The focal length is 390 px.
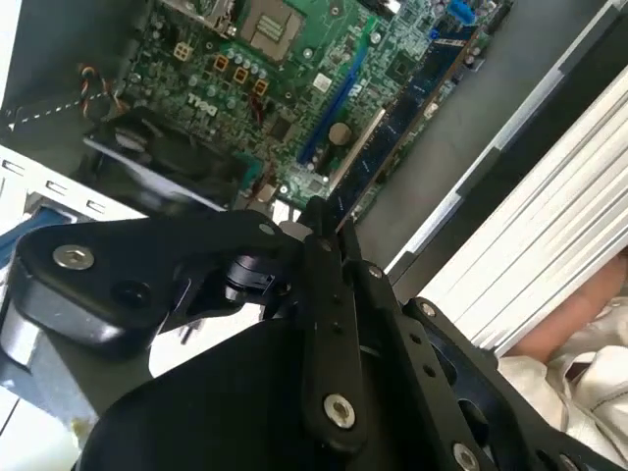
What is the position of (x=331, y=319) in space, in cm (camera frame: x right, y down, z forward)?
(0.4, 1.8, 8.4)

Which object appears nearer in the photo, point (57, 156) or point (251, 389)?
point (251, 389)

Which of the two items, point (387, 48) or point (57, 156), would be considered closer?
point (57, 156)

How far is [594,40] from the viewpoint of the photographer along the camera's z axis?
18.2cm

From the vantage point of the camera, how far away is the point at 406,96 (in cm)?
13.7

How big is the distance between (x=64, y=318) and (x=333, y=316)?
0.167 ft

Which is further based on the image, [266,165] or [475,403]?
[266,165]

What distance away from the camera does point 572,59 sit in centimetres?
18.6

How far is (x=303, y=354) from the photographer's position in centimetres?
7.6

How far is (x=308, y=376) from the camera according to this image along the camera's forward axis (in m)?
0.07

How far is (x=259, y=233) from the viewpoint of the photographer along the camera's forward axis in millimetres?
111

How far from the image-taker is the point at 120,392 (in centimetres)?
6.4

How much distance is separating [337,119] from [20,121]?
0.757 feet

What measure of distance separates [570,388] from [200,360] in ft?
2.68

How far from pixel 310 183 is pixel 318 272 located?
27.8 centimetres

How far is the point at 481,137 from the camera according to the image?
0.869 feet

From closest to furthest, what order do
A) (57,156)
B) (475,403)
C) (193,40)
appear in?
1. (475,403)
2. (57,156)
3. (193,40)

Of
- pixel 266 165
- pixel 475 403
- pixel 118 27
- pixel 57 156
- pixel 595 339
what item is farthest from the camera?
pixel 595 339

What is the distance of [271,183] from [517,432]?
0.31m

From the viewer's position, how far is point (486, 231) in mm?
423

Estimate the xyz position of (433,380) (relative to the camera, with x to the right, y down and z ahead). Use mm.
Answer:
(24, 29, 78)

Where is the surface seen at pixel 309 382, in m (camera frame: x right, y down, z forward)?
(-0.001, 0.025, 0.065)

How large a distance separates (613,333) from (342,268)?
78.5 cm
